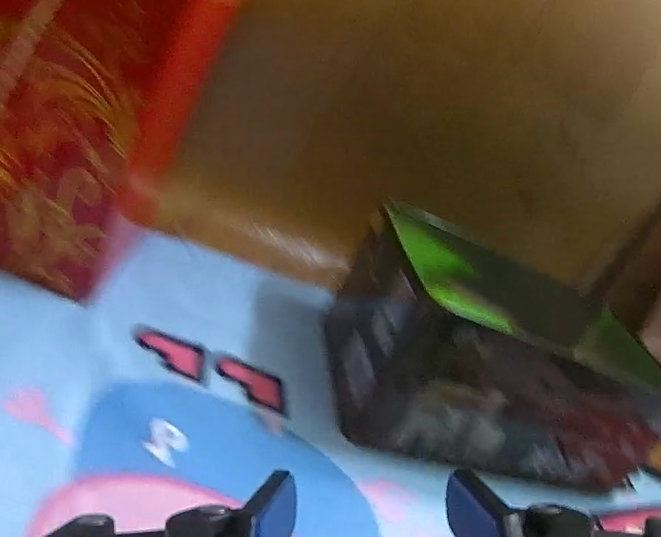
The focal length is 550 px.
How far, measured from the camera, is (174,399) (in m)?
0.229

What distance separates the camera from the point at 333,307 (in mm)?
335

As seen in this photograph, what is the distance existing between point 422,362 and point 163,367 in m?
0.118

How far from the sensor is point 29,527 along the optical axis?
14.9 cm

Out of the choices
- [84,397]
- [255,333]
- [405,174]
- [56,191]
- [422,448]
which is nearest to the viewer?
[84,397]

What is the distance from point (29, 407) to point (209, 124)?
8.59 inches

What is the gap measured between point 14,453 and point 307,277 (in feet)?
0.785

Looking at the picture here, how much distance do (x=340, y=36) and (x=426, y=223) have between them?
12.9 cm

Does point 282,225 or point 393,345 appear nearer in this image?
point 393,345

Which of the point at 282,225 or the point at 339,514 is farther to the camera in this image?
the point at 282,225

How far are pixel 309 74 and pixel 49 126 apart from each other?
0.561ft

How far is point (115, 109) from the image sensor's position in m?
0.218

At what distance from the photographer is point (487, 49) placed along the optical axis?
33.1 cm

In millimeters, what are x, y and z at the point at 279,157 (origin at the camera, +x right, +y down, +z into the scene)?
(-35, -75, 366)

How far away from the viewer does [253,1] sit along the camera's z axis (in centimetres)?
30.9

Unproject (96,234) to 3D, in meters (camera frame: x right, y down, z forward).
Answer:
(-0.110, -0.019, 0.244)

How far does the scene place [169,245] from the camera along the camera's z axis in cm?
34.0

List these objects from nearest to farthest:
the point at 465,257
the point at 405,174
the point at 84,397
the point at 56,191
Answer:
the point at 84,397 → the point at 56,191 → the point at 465,257 → the point at 405,174

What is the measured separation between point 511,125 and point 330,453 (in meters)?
0.252

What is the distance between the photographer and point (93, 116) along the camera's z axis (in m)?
0.218

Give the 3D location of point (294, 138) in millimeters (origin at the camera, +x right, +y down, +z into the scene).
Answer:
(-24, -86, 359)

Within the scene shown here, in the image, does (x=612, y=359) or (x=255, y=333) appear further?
(x=612, y=359)

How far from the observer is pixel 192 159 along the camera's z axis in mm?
358
